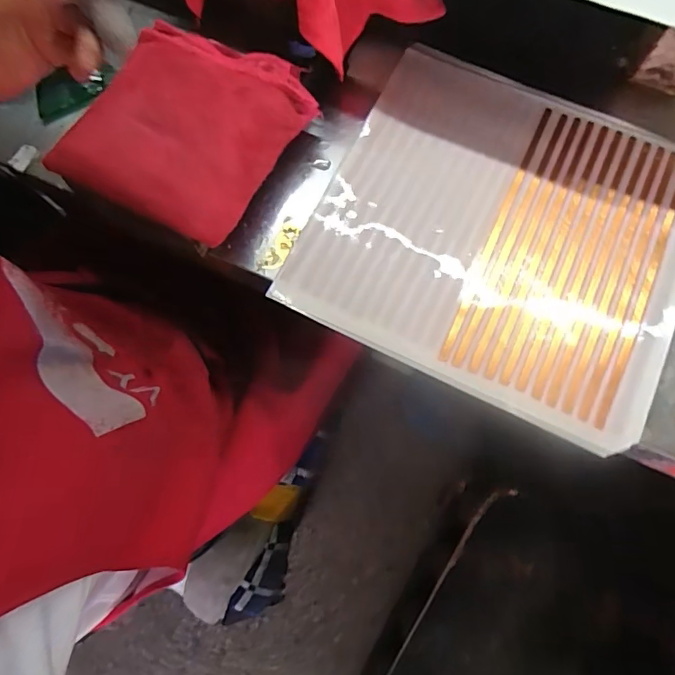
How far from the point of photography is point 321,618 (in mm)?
860

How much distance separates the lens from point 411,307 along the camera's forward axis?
377mm

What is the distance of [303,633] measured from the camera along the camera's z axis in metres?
0.86

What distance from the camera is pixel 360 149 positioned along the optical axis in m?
0.42

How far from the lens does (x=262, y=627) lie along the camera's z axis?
34.60 inches

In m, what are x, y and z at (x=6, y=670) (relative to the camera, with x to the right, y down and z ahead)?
(-0.140, 0.141, 0.210)

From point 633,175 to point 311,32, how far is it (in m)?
0.29

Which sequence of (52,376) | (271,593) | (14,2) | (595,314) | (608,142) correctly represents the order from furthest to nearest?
(271,593) > (608,142) > (595,314) > (52,376) > (14,2)

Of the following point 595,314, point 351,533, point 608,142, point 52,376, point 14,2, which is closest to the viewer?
point 14,2

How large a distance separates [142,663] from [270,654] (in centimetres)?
24.4

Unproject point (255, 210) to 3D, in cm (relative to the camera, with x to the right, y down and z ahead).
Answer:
(-6.9, -11.0, 41.1)

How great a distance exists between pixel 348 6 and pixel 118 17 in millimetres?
190

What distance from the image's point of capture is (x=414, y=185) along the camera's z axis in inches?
16.01

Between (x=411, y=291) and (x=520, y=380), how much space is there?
0.362ft

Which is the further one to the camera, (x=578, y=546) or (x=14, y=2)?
(x=578, y=546)

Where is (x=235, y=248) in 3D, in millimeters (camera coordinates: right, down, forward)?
(-84, -75, 402)

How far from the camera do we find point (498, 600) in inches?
22.82

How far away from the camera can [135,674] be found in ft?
2.92

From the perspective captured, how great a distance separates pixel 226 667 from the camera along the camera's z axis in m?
0.87

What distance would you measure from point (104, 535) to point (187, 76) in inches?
13.77

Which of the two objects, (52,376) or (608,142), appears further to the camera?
(608,142)

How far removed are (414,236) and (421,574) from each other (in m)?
0.64

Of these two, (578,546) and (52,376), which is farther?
(578,546)
